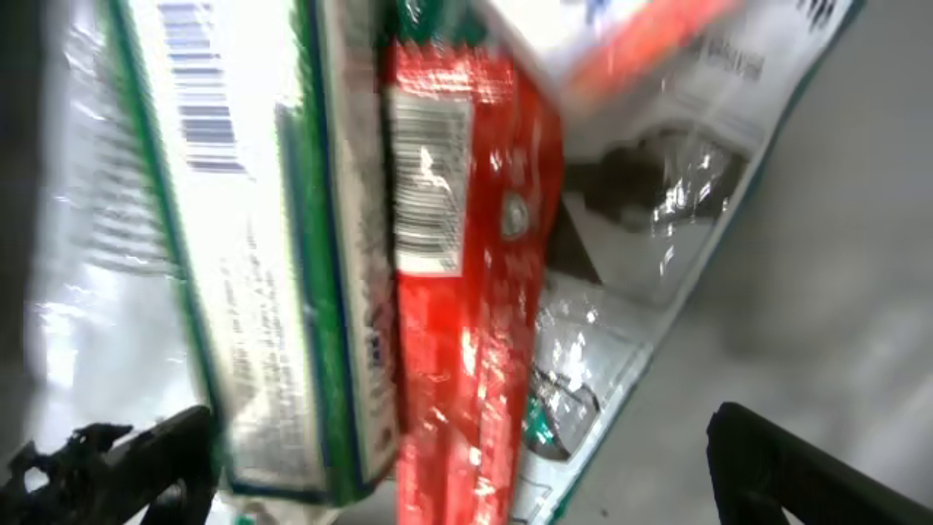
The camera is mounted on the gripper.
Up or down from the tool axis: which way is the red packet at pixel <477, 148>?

Up

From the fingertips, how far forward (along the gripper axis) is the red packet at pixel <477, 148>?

Around 0.8 centimeters

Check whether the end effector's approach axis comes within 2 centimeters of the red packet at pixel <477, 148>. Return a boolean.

False

